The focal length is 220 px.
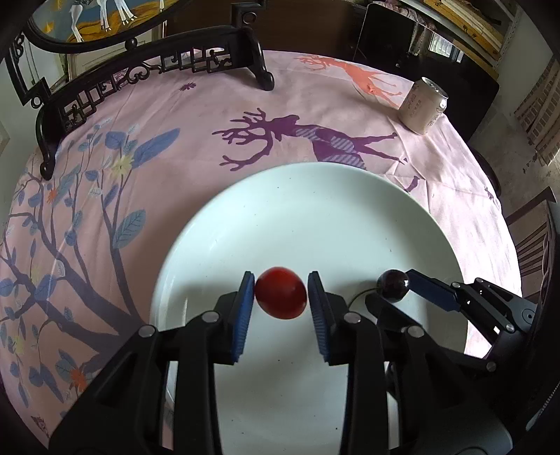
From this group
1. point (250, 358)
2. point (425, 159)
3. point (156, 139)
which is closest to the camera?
point (250, 358)

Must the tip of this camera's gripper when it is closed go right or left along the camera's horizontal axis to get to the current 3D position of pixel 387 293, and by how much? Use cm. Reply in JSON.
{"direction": "right", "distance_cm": 7.7}

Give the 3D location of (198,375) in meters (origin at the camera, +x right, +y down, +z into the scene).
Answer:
(-0.024, 0.045, 0.048)

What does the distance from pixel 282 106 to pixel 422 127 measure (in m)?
0.226

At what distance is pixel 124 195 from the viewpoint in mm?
169

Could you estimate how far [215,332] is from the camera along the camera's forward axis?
0.236 feet

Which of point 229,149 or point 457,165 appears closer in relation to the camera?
point 229,149

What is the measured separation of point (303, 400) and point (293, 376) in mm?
22

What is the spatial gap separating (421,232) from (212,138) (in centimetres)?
22.9

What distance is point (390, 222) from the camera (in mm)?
176

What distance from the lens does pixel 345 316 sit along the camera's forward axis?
7.7 centimetres

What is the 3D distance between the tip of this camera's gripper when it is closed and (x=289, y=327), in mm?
40

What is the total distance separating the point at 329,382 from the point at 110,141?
0.342 meters

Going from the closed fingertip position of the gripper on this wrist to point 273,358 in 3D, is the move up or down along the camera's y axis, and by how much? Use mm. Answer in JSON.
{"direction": "down", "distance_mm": 59}

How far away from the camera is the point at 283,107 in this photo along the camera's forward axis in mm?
254

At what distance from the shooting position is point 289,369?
4.91 inches

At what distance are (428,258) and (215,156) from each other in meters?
0.226

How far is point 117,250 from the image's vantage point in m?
0.148

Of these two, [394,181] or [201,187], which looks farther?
[394,181]

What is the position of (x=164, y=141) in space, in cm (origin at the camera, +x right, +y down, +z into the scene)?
(-12.7, -8.9, 20.2)

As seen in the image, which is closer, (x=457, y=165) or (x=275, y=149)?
(x=275, y=149)

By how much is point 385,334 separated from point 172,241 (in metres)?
0.158

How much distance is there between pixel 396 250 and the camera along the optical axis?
6.84 inches

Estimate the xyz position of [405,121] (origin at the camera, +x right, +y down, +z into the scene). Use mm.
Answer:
(204, -164, 280)

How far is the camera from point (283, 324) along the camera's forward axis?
139 millimetres

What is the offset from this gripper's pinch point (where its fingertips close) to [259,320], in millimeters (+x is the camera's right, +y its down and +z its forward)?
(-14, 33, 7)

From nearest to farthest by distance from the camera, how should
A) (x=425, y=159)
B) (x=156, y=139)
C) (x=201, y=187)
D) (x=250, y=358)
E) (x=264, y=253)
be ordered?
1. (x=250, y=358)
2. (x=264, y=253)
3. (x=201, y=187)
4. (x=156, y=139)
5. (x=425, y=159)
